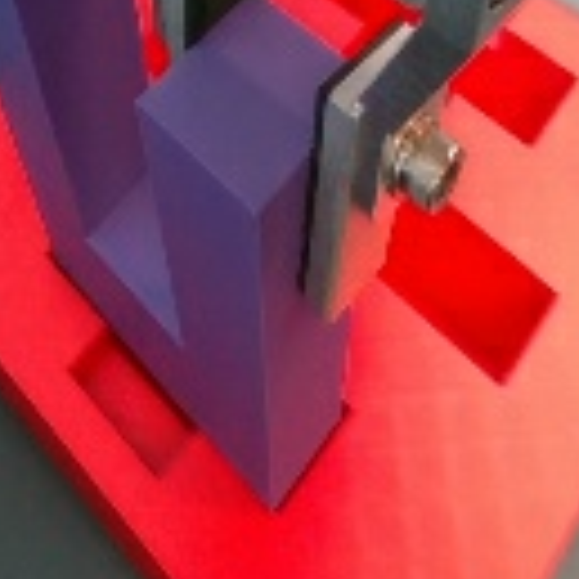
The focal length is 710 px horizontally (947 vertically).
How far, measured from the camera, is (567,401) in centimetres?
21.4

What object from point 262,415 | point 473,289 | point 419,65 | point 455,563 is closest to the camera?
point 419,65

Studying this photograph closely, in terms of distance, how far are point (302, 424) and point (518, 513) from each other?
6.6 cm

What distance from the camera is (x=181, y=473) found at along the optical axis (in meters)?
0.201

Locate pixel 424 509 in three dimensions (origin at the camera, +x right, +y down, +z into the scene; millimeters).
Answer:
(38, 46, 198)

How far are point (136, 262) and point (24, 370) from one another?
0.166 feet

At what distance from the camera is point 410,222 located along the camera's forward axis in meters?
0.263

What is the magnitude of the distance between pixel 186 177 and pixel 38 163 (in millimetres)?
85

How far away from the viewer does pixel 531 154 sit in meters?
0.254

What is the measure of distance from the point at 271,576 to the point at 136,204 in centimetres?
8.8

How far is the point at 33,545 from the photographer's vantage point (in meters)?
0.242

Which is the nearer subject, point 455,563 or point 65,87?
point 65,87

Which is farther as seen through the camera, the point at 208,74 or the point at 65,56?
the point at 65,56

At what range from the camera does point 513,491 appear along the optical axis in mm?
201

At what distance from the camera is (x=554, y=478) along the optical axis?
0.204m

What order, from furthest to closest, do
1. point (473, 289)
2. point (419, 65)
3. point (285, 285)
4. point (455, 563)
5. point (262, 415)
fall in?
point (473, 289)
point (455, 563)
point (262, 415)
point (285, 285)
point (419, 65)

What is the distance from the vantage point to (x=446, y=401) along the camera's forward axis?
21.3 centimetres

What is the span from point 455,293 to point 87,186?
0.141 meters

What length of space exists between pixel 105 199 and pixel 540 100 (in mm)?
179

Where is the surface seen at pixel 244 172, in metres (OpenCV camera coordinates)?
(-0.008, -0.015, 0.121)

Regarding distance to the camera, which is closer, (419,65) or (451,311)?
(419,65)

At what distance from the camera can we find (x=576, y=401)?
8.44 inches

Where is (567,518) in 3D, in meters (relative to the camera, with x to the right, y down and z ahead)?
(0.077, 0.048, 0.199)
